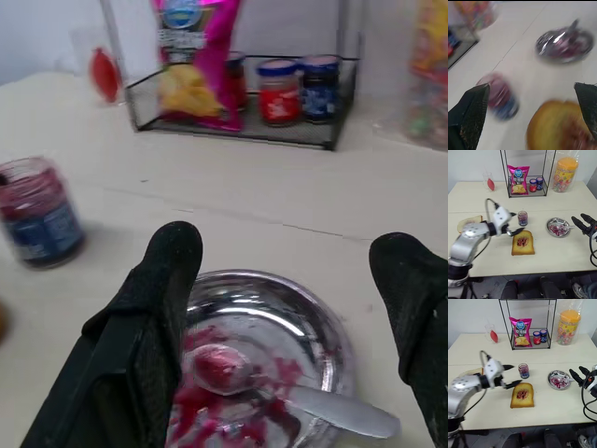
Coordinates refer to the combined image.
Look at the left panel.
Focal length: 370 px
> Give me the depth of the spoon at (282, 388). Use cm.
20.3 cm
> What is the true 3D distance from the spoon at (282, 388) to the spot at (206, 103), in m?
0.398 m
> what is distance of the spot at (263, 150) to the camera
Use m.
0.467 m
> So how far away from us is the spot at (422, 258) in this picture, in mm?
81 mm
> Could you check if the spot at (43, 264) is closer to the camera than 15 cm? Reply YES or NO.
NO
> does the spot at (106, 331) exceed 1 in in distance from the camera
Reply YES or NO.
YES
